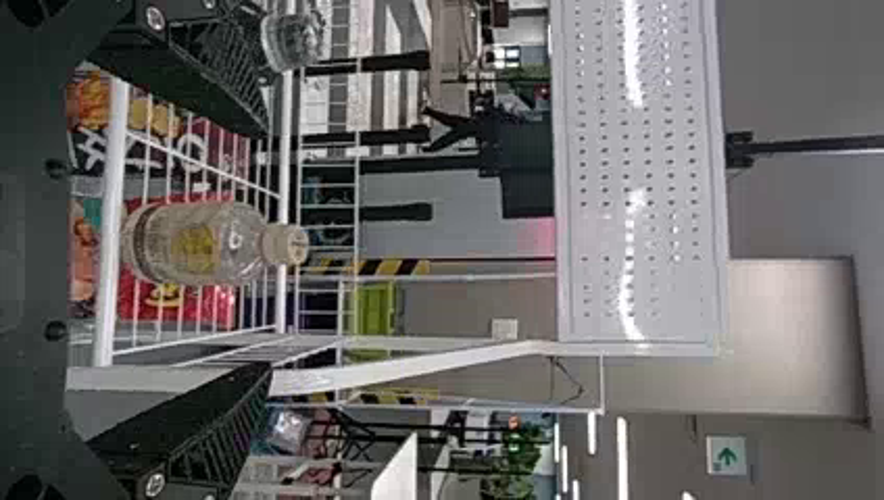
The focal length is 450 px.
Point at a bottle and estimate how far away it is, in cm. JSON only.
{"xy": [203, 244], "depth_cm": 30.5}
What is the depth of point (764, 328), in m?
1.977
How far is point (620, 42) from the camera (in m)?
0.554
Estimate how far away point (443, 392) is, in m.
2.117
